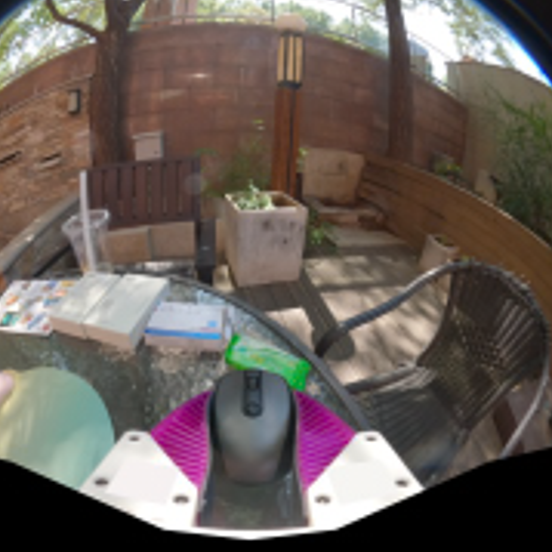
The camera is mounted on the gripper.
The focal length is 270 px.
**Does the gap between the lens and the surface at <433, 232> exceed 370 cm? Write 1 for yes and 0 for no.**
0

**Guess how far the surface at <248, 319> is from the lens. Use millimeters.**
Roughly 360 mm.

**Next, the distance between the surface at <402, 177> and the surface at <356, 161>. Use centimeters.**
Around 84.3 cm, point to point.

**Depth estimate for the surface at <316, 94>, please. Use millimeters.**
The surface at <316, 94> sits about 2799 mm away.

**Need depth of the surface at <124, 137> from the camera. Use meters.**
Looks like 2.455 m.

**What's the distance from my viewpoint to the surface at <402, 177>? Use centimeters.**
I'd say 256.9 cm.

